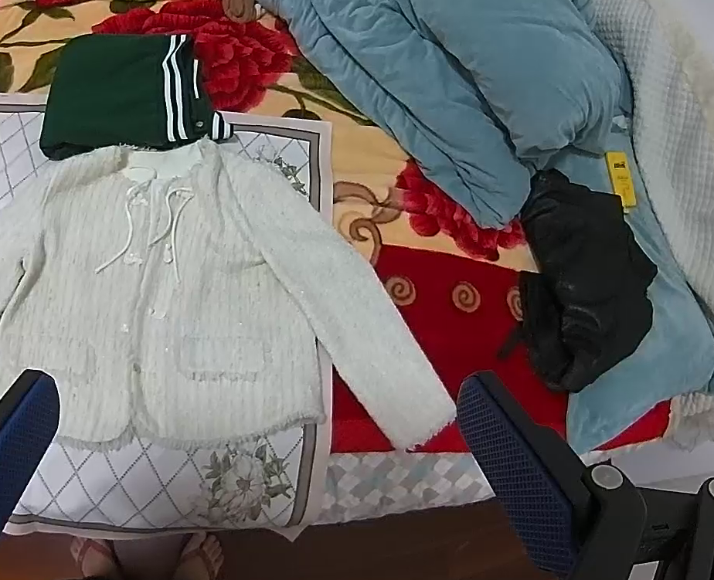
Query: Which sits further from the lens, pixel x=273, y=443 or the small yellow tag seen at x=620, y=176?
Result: The small yellow tag seen at x=620, y=176
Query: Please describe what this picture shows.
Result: A white textured jacket is spread out on a patterned mat beside a folded dark green garment, with blue bedding and a crumpled black item nearby and two gripper jaws at the lower edges.
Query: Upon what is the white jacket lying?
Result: A white mat with a floral, diamond-lattice pattern.
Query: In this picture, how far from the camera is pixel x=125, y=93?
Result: Approximately 0.760 m
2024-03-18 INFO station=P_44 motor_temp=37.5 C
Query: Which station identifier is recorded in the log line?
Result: P_44
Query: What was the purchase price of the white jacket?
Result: The photo cannot show that.
